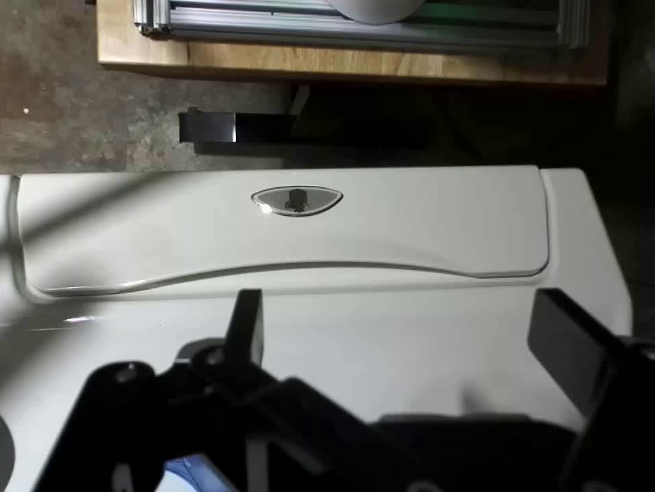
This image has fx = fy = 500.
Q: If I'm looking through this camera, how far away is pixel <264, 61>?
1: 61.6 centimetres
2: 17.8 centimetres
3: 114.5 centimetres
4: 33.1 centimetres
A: 1
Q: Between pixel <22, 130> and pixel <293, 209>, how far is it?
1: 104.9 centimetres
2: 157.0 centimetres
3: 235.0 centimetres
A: 1
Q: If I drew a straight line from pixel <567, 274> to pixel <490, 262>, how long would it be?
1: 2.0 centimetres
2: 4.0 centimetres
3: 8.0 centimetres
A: 3
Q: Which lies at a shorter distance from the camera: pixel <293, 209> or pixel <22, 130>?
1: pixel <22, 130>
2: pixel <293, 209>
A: 2
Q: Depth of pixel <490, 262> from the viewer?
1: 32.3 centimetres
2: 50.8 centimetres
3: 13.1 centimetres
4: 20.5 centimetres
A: 2
